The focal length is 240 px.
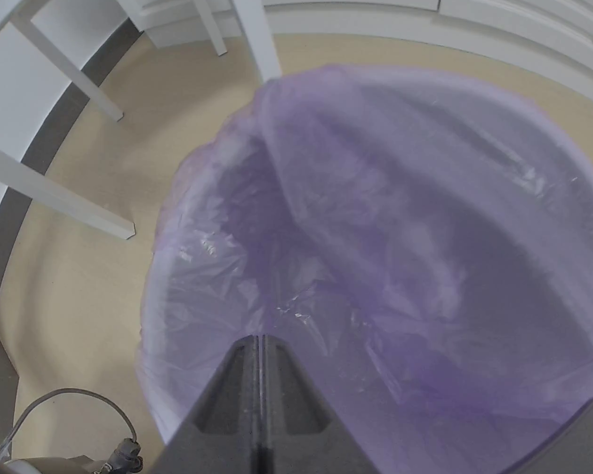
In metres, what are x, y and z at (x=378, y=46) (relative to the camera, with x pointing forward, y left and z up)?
(0.429, -0.193, 0.403)

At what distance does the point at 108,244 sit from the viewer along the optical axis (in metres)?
0.387

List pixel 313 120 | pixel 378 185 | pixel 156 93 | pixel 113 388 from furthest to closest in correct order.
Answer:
pixel 156 93
pixel 113 388
pixel 378 185
pixel 313 120

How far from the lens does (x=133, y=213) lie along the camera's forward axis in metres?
0.397

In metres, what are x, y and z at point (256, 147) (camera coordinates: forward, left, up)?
(0.109, 0.018, 0.042)

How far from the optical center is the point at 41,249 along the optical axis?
0.420m

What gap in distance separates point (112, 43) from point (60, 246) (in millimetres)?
757

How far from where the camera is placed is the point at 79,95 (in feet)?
1.719

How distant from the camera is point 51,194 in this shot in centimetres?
21.8

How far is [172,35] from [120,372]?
2.830 feet

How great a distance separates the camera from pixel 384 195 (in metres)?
0.147

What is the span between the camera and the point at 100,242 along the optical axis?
0.391 metres

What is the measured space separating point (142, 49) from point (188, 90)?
441mm

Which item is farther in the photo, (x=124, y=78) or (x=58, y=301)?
(x=124, y=78)

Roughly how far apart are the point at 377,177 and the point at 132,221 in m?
0.439

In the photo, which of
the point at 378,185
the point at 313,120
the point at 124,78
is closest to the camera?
the point at 313,120

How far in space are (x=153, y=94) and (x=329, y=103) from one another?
627mm

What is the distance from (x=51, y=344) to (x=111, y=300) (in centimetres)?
23.7

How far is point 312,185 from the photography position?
0.138 meters

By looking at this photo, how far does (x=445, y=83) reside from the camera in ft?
0.293

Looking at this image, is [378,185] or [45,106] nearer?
[378,185]

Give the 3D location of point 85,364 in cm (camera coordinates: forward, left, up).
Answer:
(32.5, 38.2, -25.5)

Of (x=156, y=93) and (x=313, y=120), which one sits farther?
(x=156, y=93)
